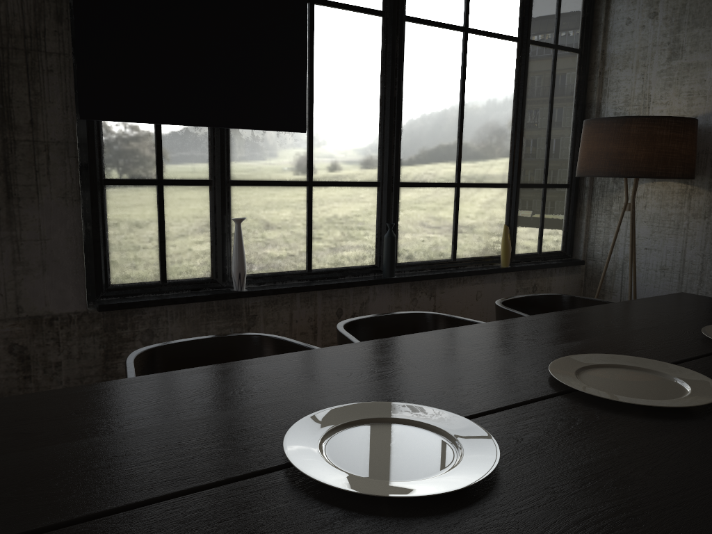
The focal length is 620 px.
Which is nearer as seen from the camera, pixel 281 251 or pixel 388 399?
pixel 388 399

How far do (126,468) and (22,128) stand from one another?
2024 millimetres

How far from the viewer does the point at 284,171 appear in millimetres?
3618

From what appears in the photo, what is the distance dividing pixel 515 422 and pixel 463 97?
3055 mm

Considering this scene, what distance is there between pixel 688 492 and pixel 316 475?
2.68 ft

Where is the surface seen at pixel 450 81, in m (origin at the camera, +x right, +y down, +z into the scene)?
(0.64, -1.39, 4.17)

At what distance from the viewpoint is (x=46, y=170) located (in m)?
2.85

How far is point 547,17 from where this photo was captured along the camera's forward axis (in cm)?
456

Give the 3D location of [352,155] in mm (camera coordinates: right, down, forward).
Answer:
(-20, -822, 3852)

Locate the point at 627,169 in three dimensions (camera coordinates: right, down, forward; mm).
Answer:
(1731, -750, 3930)

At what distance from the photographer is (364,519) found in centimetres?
122

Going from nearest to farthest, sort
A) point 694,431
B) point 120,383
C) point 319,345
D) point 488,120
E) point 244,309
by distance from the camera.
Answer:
point 694,431
point 120,383
point 244,309
point 319,345
point 488,120

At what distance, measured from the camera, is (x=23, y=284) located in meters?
2.88

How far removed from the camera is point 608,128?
157 inches

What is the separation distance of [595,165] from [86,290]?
321 centimetres

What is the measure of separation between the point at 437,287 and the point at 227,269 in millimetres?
1512

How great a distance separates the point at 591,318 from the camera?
2981mm

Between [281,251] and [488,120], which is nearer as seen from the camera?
[281,251]

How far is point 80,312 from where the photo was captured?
304 centimetres

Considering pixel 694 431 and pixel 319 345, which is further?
pixel 319 345

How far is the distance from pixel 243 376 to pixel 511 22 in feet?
11.5

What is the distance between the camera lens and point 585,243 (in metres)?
5.08

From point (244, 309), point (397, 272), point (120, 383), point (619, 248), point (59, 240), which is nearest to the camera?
point (120, 383)
